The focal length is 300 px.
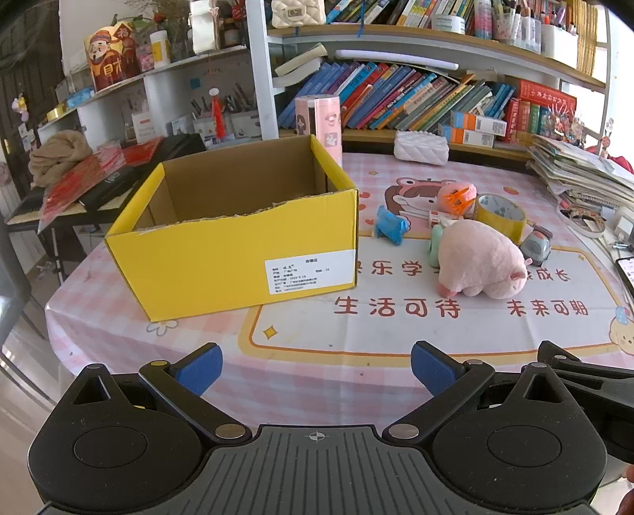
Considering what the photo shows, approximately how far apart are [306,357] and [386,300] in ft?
0.35

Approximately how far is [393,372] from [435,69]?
0.72m

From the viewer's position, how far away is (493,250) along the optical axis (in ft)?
0.84

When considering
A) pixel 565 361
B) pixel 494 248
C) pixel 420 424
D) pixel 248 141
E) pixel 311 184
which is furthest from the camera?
pixel 248 141

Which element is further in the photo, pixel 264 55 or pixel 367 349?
pixel 264 55

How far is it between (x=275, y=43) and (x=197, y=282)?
2.168 feet

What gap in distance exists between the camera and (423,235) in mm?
392

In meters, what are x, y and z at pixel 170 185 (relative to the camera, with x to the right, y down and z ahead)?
(-0.226, -0.133, 0.397)

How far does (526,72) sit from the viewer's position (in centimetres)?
59.7

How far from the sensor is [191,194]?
16.31 inches

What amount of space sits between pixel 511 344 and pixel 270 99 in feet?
2.27

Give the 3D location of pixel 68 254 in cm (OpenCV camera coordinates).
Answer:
(-137.4, -10.6, 118.8)

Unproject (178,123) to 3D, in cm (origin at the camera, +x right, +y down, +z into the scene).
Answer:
(-47.4, -50.6, 82.6)

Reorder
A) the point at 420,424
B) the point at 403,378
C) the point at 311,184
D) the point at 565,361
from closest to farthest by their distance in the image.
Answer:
the point at 420,424, the point at 565,361, the point at 403,378, the point at 311,184

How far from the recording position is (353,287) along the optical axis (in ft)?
1.05

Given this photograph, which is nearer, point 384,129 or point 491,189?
point 491,189

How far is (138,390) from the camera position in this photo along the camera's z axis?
0.08 m

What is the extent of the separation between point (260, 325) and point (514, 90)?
814mm

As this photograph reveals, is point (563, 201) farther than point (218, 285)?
Yes

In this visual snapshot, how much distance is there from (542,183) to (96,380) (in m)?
0.83

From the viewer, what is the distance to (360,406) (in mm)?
252

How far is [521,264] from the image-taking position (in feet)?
0.83

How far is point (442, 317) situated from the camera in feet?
0.92
